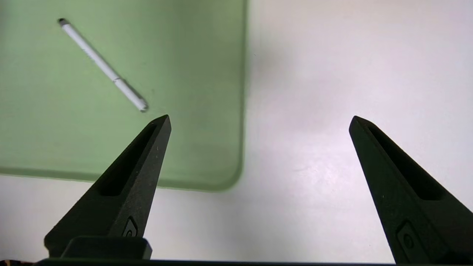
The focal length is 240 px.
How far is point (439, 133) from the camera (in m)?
0.25
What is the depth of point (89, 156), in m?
0.30
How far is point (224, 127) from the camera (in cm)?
27.5
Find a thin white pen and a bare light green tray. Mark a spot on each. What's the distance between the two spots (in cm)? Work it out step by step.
Thin white pen: at (138, 102), depth ≈ 27.3 cm
Bare light green tray: at (170, 41), depth ≈ 26.5 cm
Offset across the image ≈ 7.6 cm
Depth offset = 27.3 − 26.5 = 0.8 cm
Straight-line distance = √(offset across the image² + depth offset²) = √(7.6² + 0.8²) = 7.6 cm
